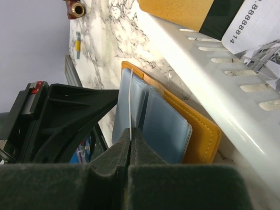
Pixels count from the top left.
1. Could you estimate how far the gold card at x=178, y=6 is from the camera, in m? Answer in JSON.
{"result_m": 0.095}
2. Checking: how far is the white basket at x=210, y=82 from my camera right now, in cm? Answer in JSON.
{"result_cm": 6.7}
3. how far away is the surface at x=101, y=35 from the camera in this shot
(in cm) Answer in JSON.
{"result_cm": 29.6}
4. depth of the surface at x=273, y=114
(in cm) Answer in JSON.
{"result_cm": 6.2}
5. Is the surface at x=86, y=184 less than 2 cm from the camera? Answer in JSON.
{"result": false}
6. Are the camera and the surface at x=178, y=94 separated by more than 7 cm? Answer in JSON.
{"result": true}
